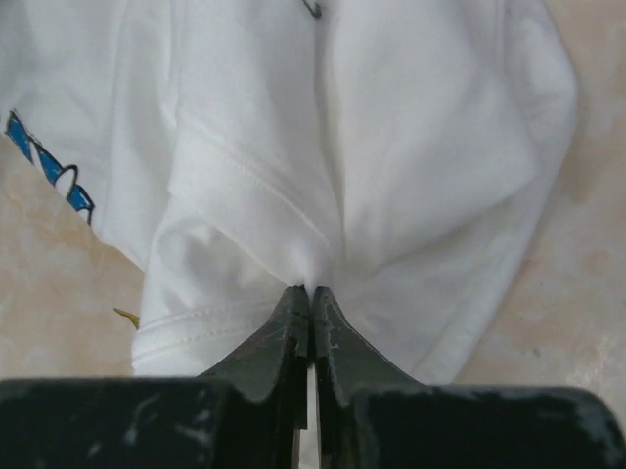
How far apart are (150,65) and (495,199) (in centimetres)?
14.2

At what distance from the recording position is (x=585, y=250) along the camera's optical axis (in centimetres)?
14.7

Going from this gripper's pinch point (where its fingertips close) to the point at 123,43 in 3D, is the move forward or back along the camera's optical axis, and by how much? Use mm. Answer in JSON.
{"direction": "forward", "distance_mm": 25}

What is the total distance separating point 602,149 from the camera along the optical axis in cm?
14.5

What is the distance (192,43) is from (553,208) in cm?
13.9

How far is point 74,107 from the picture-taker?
188mm

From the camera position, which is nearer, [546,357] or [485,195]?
[485,195]

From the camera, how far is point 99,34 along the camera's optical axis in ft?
0.60

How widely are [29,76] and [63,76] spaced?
0.78 inches

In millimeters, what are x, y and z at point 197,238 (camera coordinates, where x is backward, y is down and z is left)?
(-147, 2, 40)

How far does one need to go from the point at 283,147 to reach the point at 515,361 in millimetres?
115

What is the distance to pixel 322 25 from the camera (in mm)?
140

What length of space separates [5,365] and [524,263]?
29.0 cm

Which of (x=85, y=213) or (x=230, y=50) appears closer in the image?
(x=230, y=50)

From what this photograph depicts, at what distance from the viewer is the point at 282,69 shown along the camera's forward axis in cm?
13.8

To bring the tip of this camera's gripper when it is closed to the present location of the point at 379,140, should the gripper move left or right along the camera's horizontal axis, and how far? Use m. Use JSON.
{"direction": "right", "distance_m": 0.022}

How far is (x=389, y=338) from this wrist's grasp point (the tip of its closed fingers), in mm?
41

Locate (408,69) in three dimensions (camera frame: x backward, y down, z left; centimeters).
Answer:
(-12.9, -5.0, -2.9)

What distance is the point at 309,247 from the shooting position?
14.0cm

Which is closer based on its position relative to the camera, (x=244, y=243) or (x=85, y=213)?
(x=244, y=243)

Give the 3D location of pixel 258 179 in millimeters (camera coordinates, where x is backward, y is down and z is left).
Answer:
(-139, -18, 18)

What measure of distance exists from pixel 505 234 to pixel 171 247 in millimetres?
118

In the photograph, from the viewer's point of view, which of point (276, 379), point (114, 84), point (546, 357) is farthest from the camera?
point (114, 84)

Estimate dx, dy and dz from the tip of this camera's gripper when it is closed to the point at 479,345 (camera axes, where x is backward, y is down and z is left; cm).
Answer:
(-1.0, 2.1, -6.4)

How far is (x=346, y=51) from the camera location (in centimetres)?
13.5

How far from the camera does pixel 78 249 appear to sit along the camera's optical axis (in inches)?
9.20

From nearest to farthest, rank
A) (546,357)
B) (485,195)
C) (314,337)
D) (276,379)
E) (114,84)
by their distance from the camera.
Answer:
1. (276,379)
2. (314,337)
3. (485,195)
4. (546,357)
5. (114,84)
